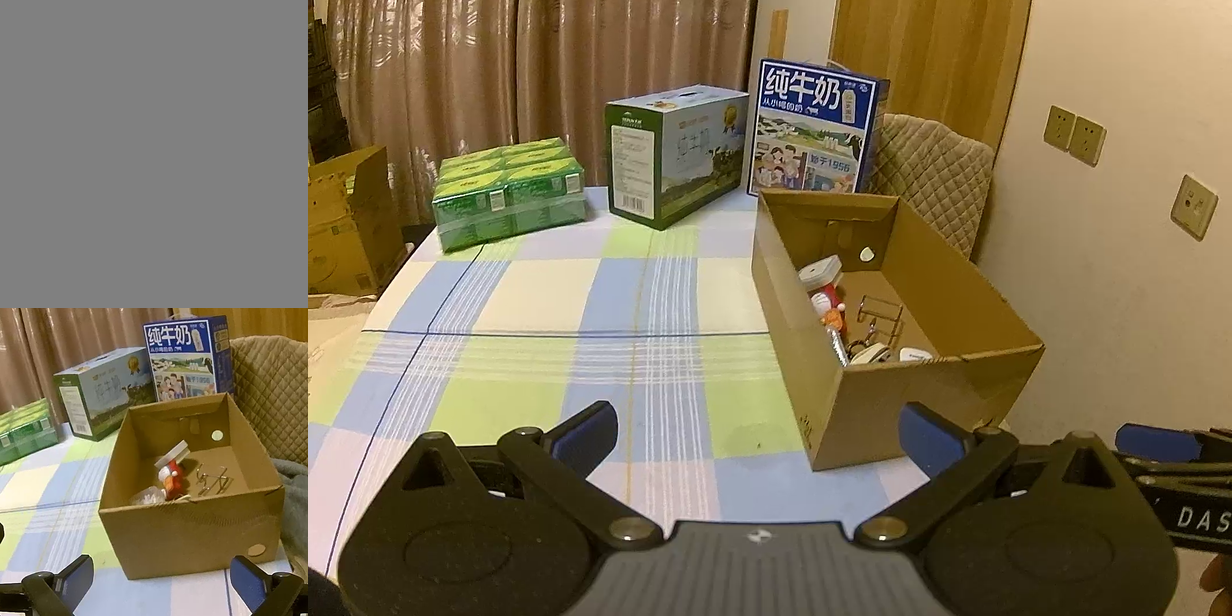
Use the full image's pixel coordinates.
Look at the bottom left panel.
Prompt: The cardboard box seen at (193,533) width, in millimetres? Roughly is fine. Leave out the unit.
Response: 221

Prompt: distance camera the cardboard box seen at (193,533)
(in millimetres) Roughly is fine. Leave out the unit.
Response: 332

